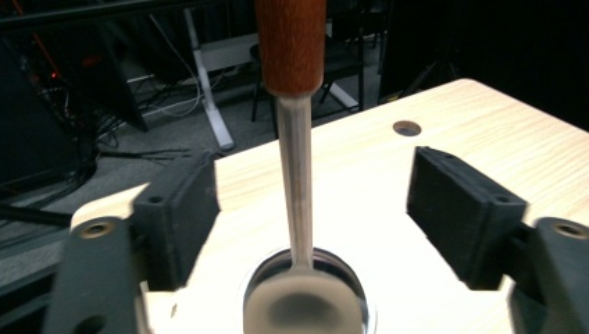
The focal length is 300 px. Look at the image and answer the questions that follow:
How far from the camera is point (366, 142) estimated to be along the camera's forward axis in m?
0.52

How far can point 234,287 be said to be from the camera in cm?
34.0

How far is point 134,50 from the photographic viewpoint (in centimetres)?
169.8

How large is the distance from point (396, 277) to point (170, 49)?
1823mm

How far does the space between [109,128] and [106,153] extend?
0.20 m

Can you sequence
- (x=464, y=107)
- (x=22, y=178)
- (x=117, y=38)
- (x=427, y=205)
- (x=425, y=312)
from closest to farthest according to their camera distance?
(x=427, y=205) < (x=425, y=312) < (x=464, y=107) < (x=22, y=178) < (x=117, y=38)

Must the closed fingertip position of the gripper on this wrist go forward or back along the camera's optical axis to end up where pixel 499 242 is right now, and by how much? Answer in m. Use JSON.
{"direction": "back", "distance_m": 0.037}

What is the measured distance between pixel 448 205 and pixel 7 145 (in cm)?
158.3

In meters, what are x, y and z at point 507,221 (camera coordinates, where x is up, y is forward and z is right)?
(-0.013, 0.072, 0.052)

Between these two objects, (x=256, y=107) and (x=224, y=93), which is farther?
(x=224, y=93)

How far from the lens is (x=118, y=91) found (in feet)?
4.42

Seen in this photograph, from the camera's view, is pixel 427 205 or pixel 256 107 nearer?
pixel 427 205

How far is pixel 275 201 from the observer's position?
43.1cm

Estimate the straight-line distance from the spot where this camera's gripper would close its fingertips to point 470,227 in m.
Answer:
0.05

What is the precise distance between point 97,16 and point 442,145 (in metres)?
0.90

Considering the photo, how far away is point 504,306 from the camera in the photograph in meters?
0.31

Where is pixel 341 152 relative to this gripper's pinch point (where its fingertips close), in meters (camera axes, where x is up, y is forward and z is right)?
(0.027, 0.389, 0.067)

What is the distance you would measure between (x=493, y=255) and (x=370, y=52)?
2.44 meters

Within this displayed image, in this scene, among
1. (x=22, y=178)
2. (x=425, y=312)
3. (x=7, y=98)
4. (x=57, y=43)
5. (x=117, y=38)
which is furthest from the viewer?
(x=117, y=38)

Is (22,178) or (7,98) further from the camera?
(22,178)

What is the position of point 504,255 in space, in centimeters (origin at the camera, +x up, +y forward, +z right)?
(-2.2, 7.6, 5.3)

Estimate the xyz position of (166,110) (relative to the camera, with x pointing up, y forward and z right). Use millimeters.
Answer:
(326, 1732, -741)

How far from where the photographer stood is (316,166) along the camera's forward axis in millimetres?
477

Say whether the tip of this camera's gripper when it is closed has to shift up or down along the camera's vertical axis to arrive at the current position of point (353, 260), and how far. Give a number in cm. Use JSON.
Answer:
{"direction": "down", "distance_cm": 10.8}

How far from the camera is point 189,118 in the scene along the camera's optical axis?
1662 millimetres

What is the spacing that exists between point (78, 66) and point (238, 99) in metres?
0.80

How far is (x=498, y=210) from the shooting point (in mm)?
71
